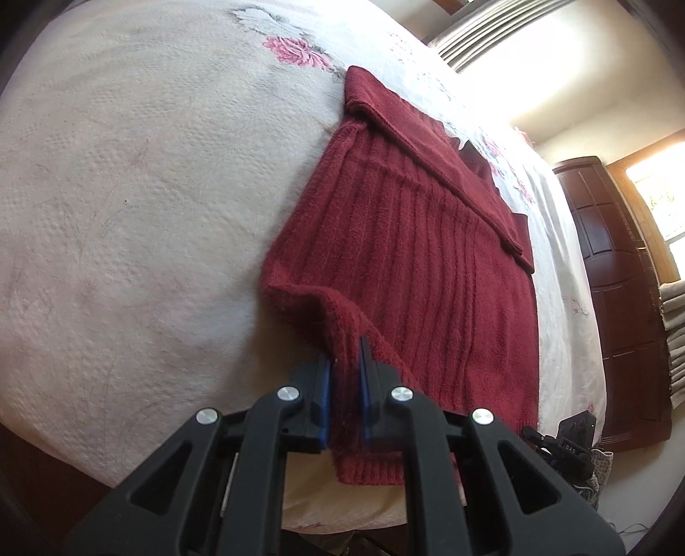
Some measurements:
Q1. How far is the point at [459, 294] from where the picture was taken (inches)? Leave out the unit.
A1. 10.6

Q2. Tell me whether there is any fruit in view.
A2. No, there is no fruit in view.

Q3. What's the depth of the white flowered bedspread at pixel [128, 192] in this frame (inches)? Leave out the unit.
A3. 4.4

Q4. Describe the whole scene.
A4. A dark red ribbed knit garment lies partly folded on a bed with a pale, flower-patterned cover, and a black gripper is at its near edge. A small black device is near the right edge of the bed. Beyond the bed are a dark wooden panel, curtains and a bright window.

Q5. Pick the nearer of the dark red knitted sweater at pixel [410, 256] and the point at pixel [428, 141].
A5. dark red knitted sweater

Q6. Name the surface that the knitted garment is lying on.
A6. A bed with a pale floral bedspread.

